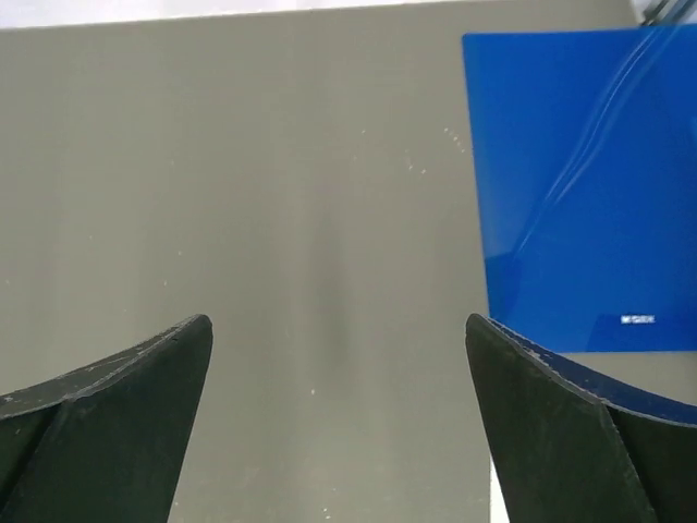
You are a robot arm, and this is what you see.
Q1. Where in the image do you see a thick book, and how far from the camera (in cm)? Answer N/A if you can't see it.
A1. N/A

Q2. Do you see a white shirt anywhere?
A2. nope

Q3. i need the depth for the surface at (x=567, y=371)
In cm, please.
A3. It's roughly 9.5 centimetres from the lens.

